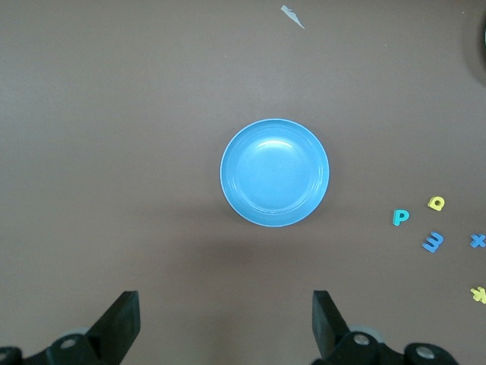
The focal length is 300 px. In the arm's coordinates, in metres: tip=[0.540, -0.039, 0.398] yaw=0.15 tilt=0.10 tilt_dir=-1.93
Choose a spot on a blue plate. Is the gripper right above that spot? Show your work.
Blue plate: pixel (275, 172)
Going straight down, the gripper lands at: (250, 182)
Error right in the image ≈ 0.048 m
Error up in the image ≈ 0.017 m
Image right, in the arm's axes = (cos(yaw), sin(yaw)) = (cos(0.15), sin(0.15)) = (0.989, 0.149)
Image up, in the arm's axes = (-sin(yaw), cos(yaw)) = (-0.149, 0.989)
Move = error right · image right + error up · image up = 0.048 · (0.989, 0.149) + 0.017 · (-0.149, 0.989) = (0.045, 0.024) m
New position = tip + move = (0.540, -0.039) + (0.045, 0.024) = (0.585, -0.015) m
Length of the move = √(0.045² + 0.024²) = 0.051 m
Lined up (within 0.02 m)? 0.051 ≥ 0.02, so no
